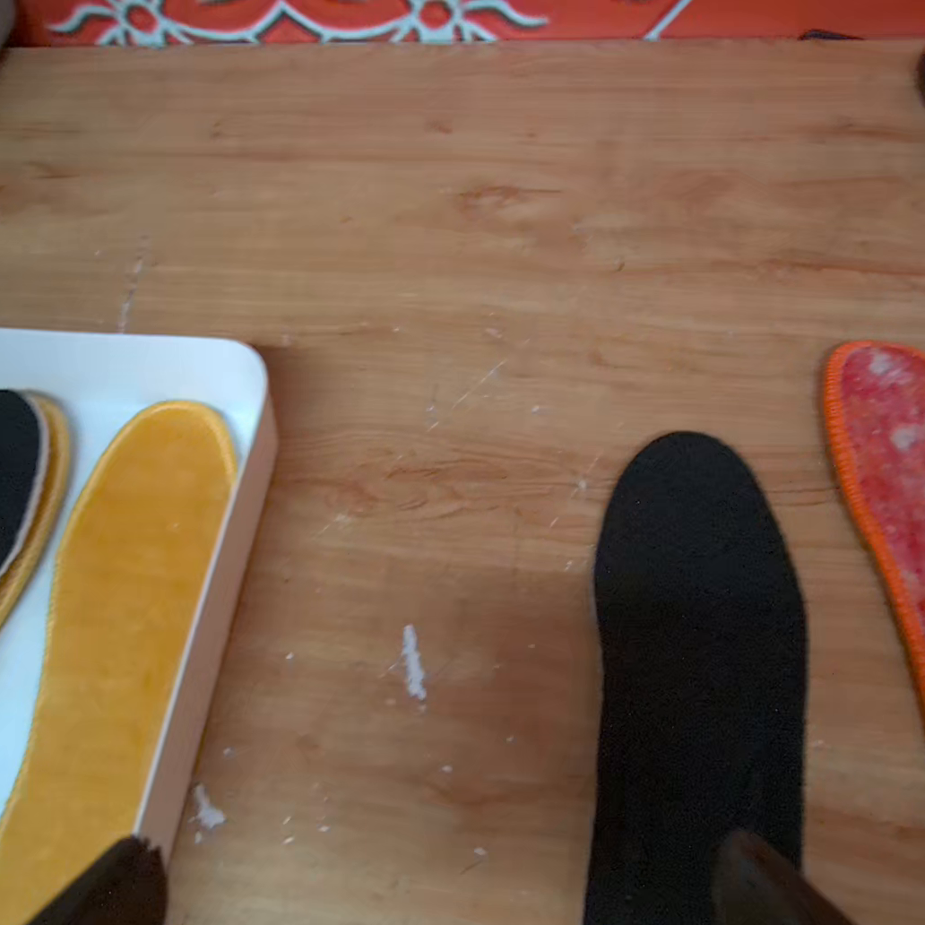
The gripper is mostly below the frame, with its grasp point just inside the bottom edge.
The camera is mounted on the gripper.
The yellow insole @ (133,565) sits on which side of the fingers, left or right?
Left.
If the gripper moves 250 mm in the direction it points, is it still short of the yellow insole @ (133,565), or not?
No.
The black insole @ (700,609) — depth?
234 mm.
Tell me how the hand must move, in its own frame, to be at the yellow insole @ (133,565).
128 mm to the left / 39 mm down / 154 mm forward.
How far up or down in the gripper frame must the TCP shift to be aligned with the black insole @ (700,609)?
45 mm down.
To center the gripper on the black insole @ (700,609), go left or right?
Right.
